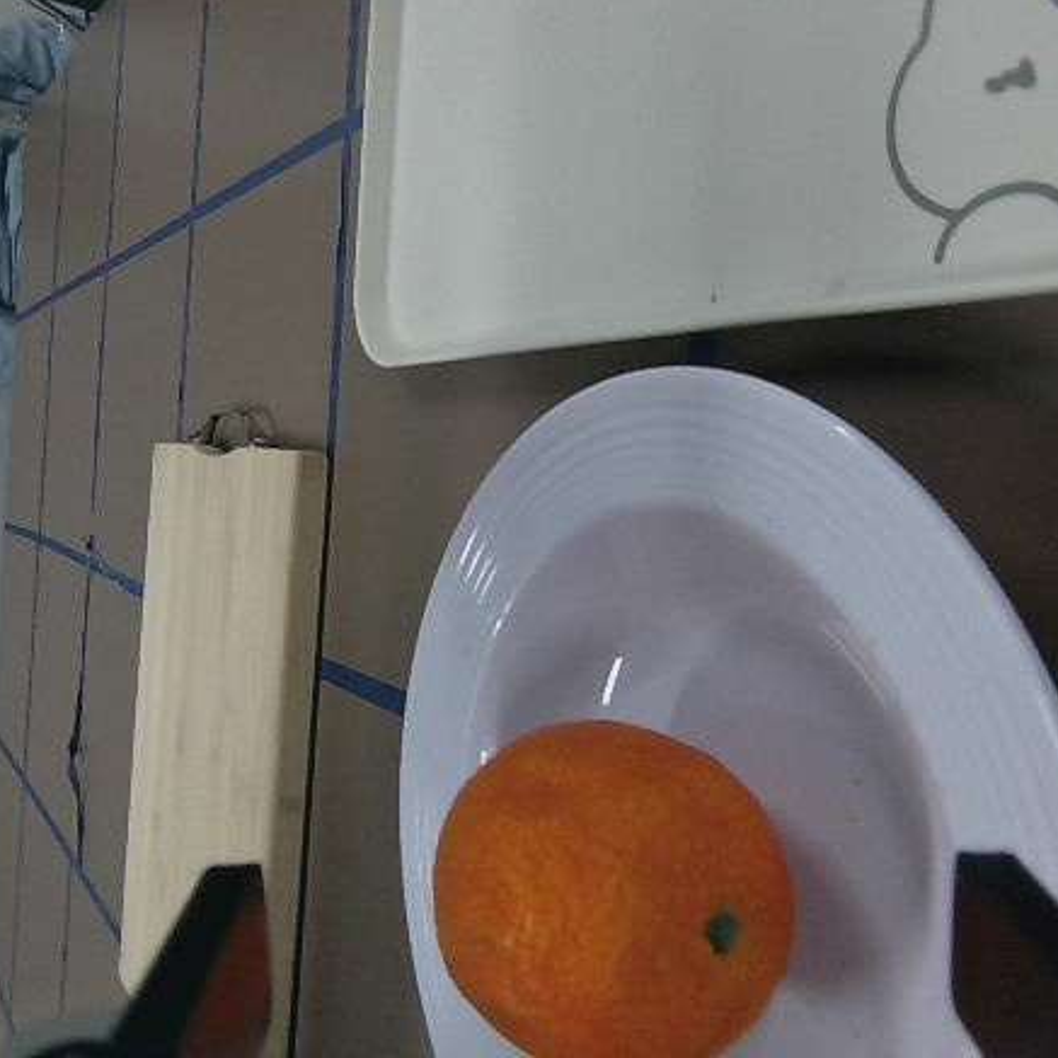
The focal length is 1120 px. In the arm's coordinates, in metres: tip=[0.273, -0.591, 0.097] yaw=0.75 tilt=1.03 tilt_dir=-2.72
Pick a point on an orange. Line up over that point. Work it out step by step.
Orange: at (616, 906)
Spot straight below the gripper: (946, 844)
Gap right in the picture ≈ -0.040 m
Gap up in the picture ≈ -0.012 m
Picture right, in the arm's axes = (cos(yaw), sin(yaw)) = (cos(0.75), sin(0.75)) = (0.732, 0.682)
Picture up, in the arm's axes = (-sin(yaw), cos(yaw)) = (-0.682, 0.732)
Move = gap right × picture right + gap up × picture up = -0.040 × (0.732, 0.682) + (-0.012) × (-0.682, 0.732) = (-0.021, -0.036) m
Goal = tip + move = (0.273, -0.591) + (-0.021, -0.036) = (0.252, -0.627) m
Length of the move = √((-0.021)² + (-0.036)²) = 0.042 m
Lined up already (within 0.02 m)? 0.042 ≥ 0.02, so no
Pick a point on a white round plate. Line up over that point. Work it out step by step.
White round plate: at (691, 560)
Spot straight below the gripper: (946, 844)
Gap right in the picture ≈ -0.059 m
Gap up in the picture ≈ 0.057 m
Picture right, in the arm's axes = (cos(yaw), sin(yaw)) = (cos(0.75), sin(0.75)) = (0.732, 0.682)
Picture up, in the arm's axes = (-sin(yaw), cos(yaw)) = (-0.682, 0.732)
Move = gap right × picture right + gap up × picture up = -0.059 × (0.732, 0.682) + 0.057 × (-0.682, 0.732) = (-0.082, 0.001) m
Goal = tip + move = (0.273, -0.591) + (-0.082, 0.001) = (0.191, -0.590) m
Length of the move = √((-0.082)² + 0.001²) = 0.082 m
Lined up already (within 0.02 m)? 0.082 ≥ 0.02, so no
